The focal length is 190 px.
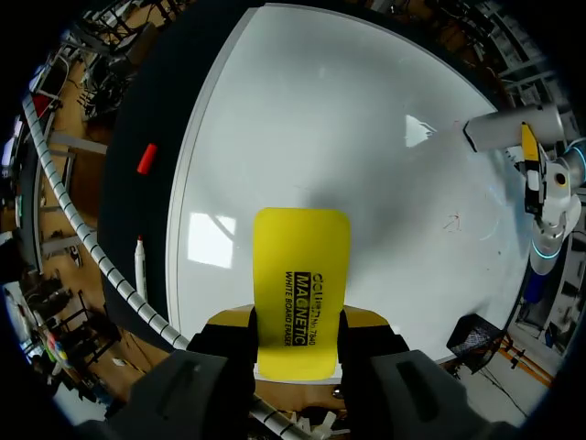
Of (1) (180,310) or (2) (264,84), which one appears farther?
(1) (180,310)

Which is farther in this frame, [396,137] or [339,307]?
[396,137]

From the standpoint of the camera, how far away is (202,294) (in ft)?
0.641

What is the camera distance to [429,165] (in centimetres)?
19.8

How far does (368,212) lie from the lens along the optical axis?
198mm

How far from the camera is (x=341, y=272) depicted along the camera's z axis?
0.091 metres

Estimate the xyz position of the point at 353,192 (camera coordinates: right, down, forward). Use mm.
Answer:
(58, -33, 194)

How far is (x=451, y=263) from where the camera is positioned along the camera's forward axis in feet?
0.706

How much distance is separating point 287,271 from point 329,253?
21 millimetres

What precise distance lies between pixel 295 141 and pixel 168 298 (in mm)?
243

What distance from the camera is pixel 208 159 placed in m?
0.181

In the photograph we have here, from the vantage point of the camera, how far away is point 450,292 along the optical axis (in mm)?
221

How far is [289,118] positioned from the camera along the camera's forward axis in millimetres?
182

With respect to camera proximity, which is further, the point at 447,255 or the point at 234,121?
the point at 447,255

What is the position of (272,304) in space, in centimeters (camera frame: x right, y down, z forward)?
(-1.3, 4.0, 9.0)

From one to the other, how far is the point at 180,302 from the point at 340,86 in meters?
0.324

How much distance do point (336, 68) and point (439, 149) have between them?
0.172 meters
